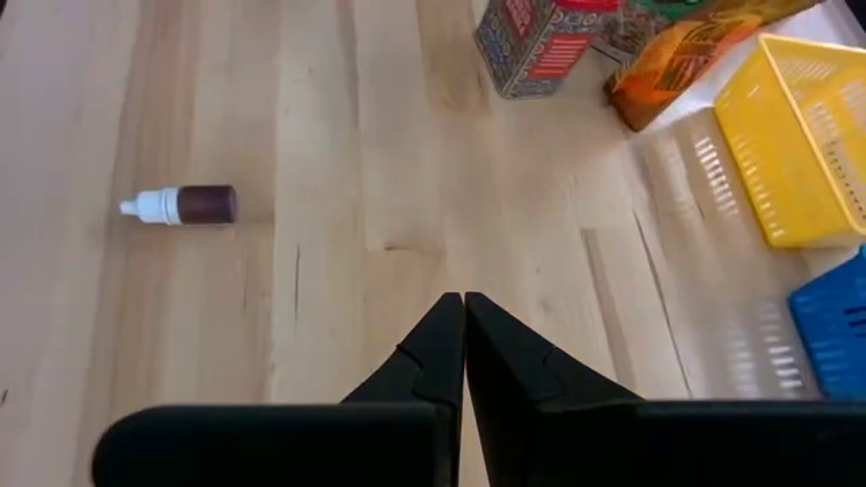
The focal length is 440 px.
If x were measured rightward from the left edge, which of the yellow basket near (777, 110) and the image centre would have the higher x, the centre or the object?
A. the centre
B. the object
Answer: B
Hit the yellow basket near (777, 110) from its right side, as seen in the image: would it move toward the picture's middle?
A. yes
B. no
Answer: A
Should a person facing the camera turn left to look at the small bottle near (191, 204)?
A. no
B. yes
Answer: A
